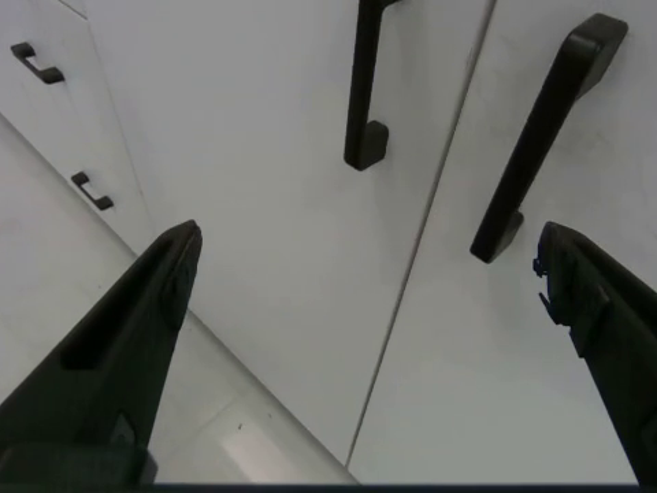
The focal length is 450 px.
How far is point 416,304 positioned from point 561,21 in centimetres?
16.2

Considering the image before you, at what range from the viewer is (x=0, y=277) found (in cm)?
84.8

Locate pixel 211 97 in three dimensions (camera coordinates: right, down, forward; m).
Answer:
(-0.082, -0.104, 0.314)

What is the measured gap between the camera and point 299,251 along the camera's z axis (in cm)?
33.3

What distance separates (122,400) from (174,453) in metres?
0.670

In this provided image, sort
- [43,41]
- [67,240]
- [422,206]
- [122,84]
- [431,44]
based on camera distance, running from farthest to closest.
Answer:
[67,240] > [43,41] > [122,84] > [422,206] > [431,44]

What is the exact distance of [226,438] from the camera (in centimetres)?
67.1

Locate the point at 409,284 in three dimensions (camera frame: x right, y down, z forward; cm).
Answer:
(4.5, 2.1, 25.0)

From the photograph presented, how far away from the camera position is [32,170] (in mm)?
1039

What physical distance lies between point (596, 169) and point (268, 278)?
30.4cm

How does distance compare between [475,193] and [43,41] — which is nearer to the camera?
[475,193]

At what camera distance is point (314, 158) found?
0.259 m

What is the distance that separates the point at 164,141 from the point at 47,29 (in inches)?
10.16

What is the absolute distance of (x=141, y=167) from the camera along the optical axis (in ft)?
1.745

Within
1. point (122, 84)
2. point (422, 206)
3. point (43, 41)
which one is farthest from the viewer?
point (43, 41)

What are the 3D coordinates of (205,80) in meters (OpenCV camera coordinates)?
(-0.084, -0.114, 0.307)

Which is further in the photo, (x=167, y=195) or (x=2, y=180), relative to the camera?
(x=2, y=180)

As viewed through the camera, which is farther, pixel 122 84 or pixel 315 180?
pixel 122 84

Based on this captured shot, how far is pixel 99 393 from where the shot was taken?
0.227ft

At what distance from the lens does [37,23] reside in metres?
0.545

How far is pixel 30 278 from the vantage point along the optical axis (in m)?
0.847

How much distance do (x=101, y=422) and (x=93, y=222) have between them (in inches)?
38.99

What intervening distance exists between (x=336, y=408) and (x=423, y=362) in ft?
0.654
